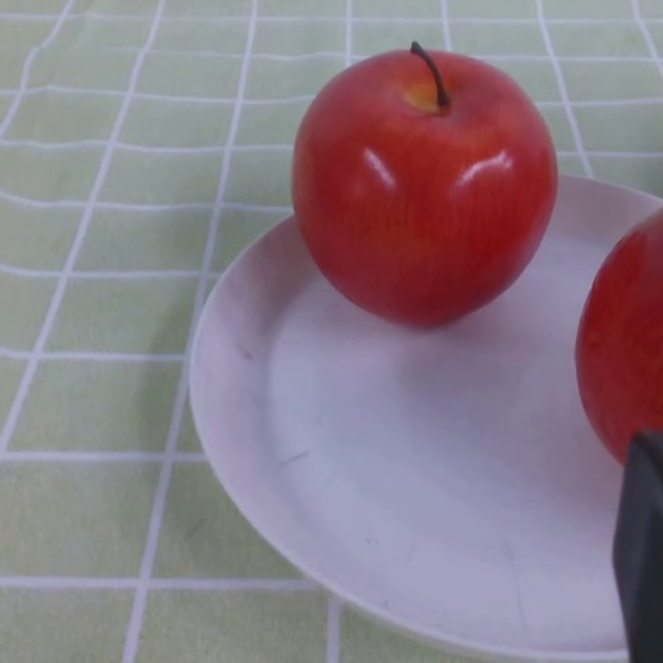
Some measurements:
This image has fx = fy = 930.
Input: What's the minimum gripper opening that fits around the apple seen at <424, 187>, in inches? No need to be exact.
Output: 3 inches wide.
Input: how far between the apple seen at <424, 187> and the white plate seen at <374, 494>
[inches] No need to be exact.
Output: Somewhere around 3 inches.
Input: Depth reading at the white plate seen at <374, 494>, in inches? No need to be exact.
Output: Its depth is about 10 inches.
